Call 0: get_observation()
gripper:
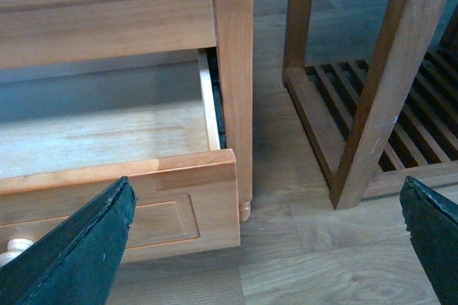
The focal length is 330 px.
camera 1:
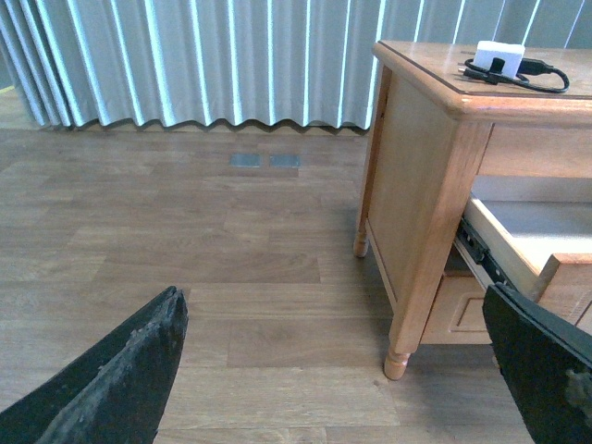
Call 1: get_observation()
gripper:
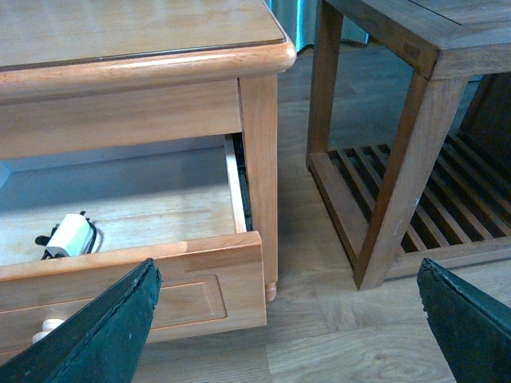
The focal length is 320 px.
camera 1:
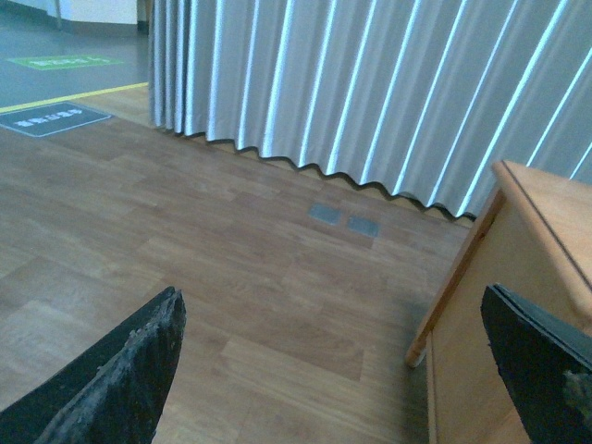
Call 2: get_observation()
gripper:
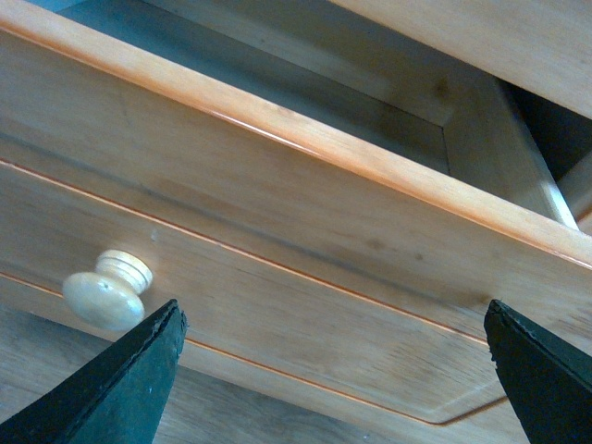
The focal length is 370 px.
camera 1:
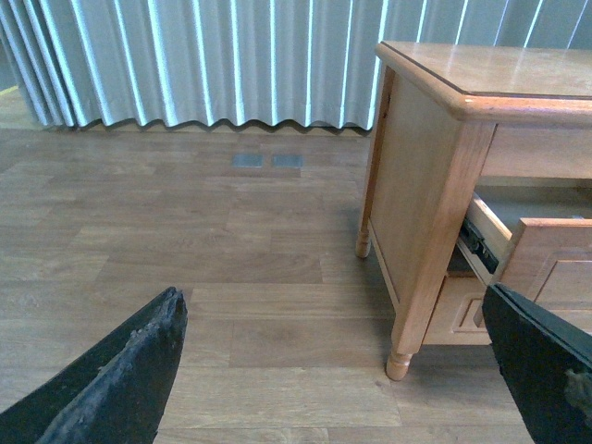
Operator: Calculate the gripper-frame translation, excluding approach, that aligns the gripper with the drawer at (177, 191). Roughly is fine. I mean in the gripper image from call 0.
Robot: left by 5 cm; down by 11 cm
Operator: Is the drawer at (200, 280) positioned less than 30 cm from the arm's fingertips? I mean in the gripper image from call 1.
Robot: yes
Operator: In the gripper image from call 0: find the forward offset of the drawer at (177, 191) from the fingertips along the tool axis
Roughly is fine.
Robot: 11 cm
